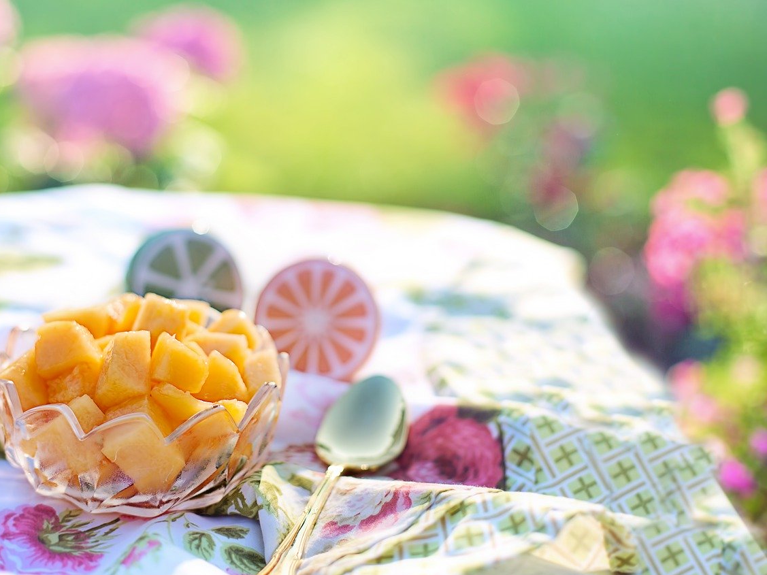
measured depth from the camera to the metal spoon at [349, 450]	57.3 cm
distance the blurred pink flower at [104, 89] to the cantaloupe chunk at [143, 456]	75.6 cm
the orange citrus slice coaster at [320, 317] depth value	65.1 cm
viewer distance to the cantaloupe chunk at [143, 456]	49.1 cm
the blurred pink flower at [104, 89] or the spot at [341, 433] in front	the spot at [341, 433]
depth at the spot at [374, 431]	57.9 cm
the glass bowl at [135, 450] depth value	49.0 cm
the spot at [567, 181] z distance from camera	133.9 cm
